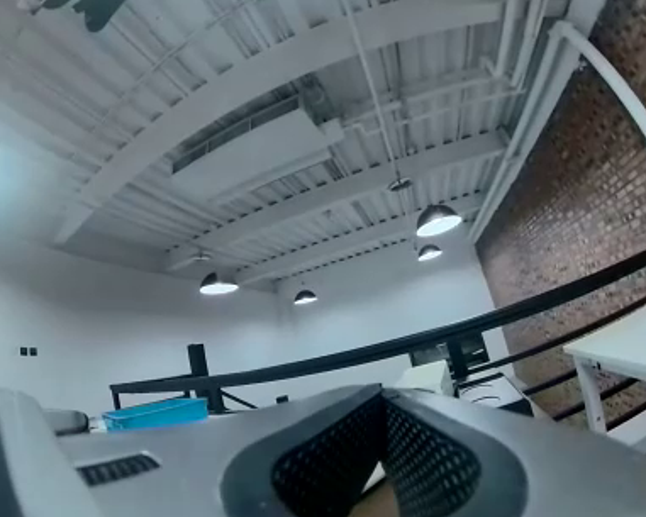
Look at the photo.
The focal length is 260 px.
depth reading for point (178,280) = 4.85 meters
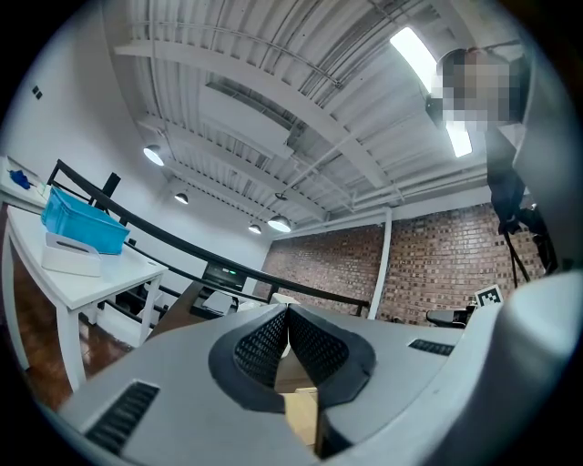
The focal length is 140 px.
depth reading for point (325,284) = 2.91 meters
